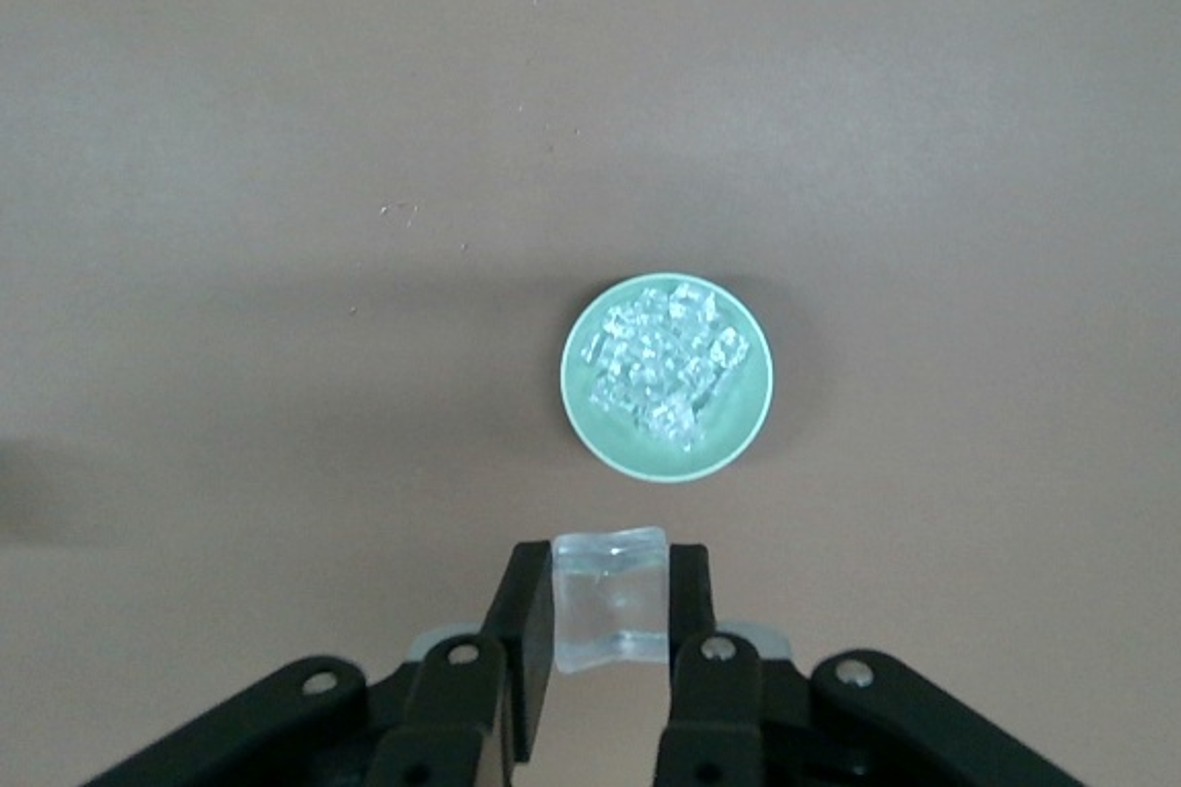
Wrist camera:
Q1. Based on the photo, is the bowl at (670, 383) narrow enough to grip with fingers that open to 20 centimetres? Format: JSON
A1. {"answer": true}

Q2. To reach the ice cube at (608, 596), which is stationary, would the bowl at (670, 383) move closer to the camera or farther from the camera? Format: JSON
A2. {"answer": "closer"}

